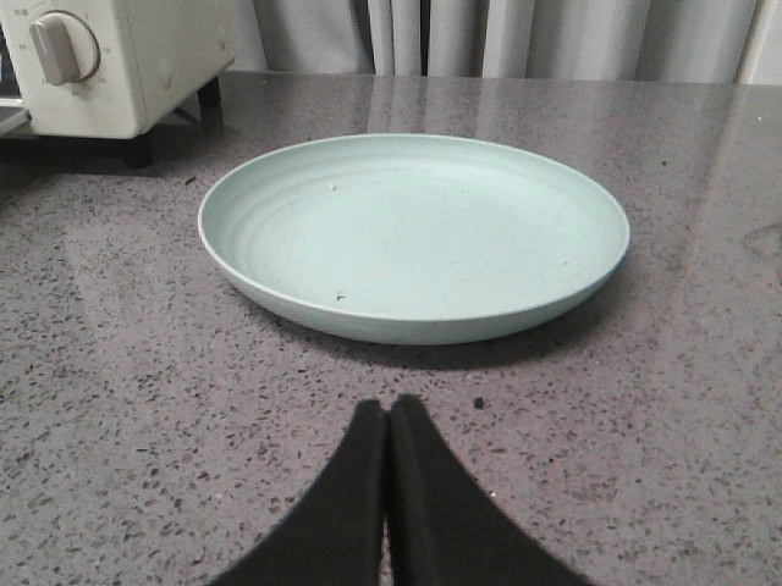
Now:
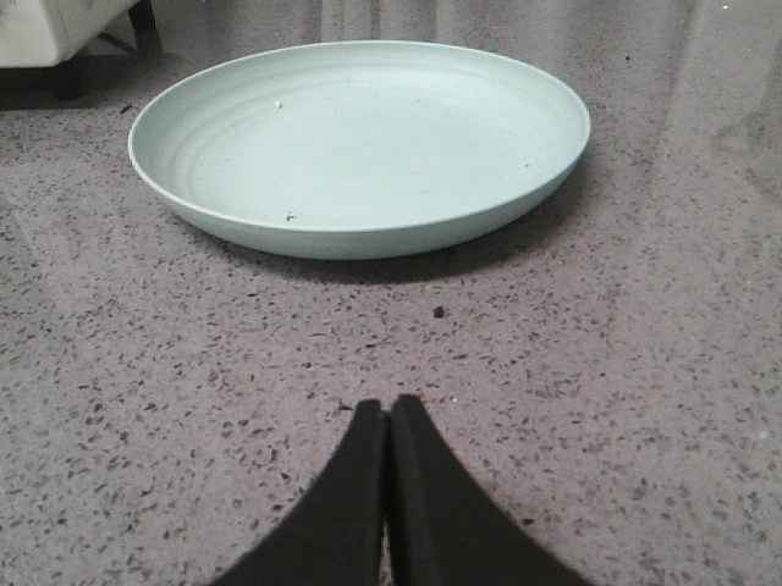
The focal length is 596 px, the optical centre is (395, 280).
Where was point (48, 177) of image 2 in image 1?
[116, 241]
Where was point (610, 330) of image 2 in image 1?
[646, 435]
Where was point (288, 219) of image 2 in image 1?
[338, 298]
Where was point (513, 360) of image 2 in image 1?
[551, 459]
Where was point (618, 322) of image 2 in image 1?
[654, 428]
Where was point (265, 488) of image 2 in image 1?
hidden
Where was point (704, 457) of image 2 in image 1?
[738, 574]
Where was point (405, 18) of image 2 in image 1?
[451, 111]
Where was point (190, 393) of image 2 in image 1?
[240, 465]
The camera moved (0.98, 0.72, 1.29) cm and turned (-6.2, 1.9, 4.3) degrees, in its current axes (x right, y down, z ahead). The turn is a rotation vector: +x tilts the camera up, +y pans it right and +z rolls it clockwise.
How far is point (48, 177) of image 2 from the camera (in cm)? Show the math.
Same point in image 1: (116, 241)
Lens distortion: small
Without the rotation = (116, 241) rotated by (6.2, -1.9, -4.3) degrees = (84, 197)
Parallax in x = 84 − 48 = 36 px
Pixels from centre = 84 − 395 = -311 px
Depth = (focal length × move right − pixels from centre × move ahead) ÷ parallax = (596 × 0.98 − (-311) × 1.29) ÷ 36 = (584.08 − (-401.19)) ÷ 36 = 985.27 ÷ 36 = 27.4 cm
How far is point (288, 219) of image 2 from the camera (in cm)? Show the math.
Same point in image 1: (338, 298)
Lens distortion: small
Without the rotation = (338, 298) rotated by (6.2, -1.9, -4.3) degrees = (317, 238)
Parallax in x = 317 − 288 = 29 px
Pixels from centre = 317 − 395 = -78 px
Depth = (focal length × move right − pixels from centre × move ahead) ÷ parallax = (596 × 0.98 − (-78) × 1.29) ÷ 29 = (584.08 − (-100.62)) ÷ 29 = 684.7 ÷ 29 = 23.6 cm
